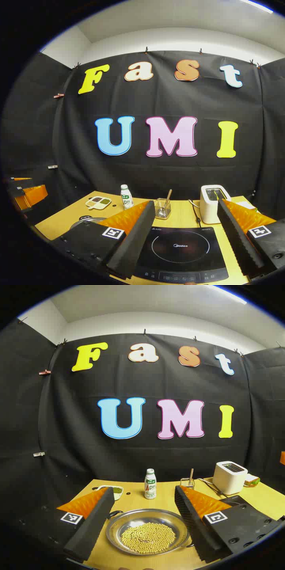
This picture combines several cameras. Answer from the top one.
Input: What's the front-to-back distance from the point at <219, 236> to the point at <165, 180>, relative to the camera? Report lengths in centimetres. Reply in plain English.
Output: Around 59.6 cm deeper.
Input: What's the as-the-crow-flies distance from the point at <227, 140> to the point at <219, 236>? Report lengths in centimetres. Reply in plain English.
Output: Around 77.4 cm.
Input: What's the straight distance from the point at <183, 154> over to the point at <165, 180>? Report lengths in centimetres. Reply in plain English.
Output: Approximately 27.4 cm.
Input: Please report the distance between the lens and the point at <227, 140>. Report lengths in centimetres. Reply in plain English.
Output: Approximately 81.2 cm.
Input: Depth reading at the point at <225, 177>? Report lengths in centimetres. Reply in plain English.
Output: Depth: 81.8 cm.
Input: What's the distance to the point at <183, 154> from the camera position? Report lengths in centimetres. Reply in plain English.
Output: About 89.2 cm from the camera.
